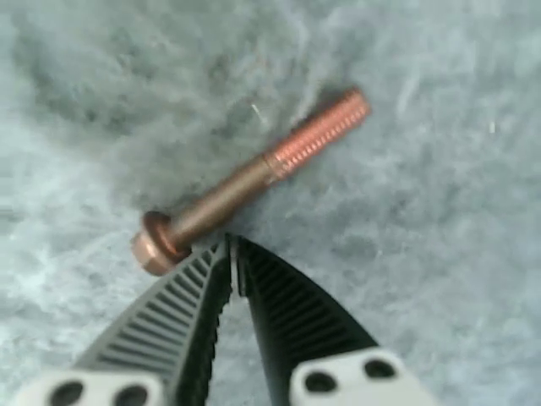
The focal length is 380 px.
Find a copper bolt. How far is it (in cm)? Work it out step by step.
Position in the image: (258, 175)
Edge pixels: (137, 257), (356, 89)
Size in the image = √((356 − 137)² + (257 − 89)²) = 276 px
Real size ≈ 7.4 cm
Distance = focal length × real size ÷ size in the image = 380 × 7.4 ÷ 276 = 10.2 cm
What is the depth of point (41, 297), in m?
0.126
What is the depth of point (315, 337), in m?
0.086
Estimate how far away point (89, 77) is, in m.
0.093
